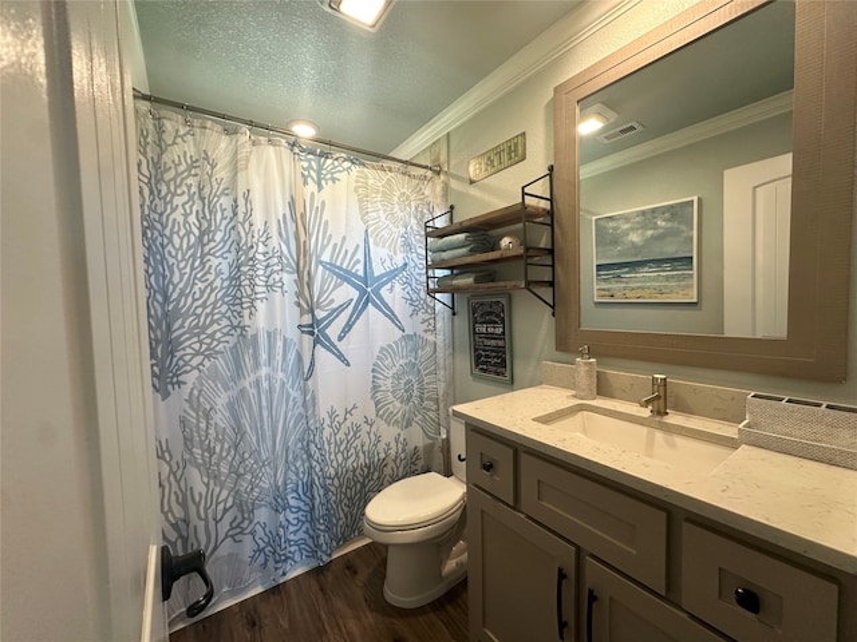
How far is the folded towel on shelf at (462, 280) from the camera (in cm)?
172.9
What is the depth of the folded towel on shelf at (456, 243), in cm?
171.2
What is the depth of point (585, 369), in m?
1.308
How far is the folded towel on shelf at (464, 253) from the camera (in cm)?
171.2
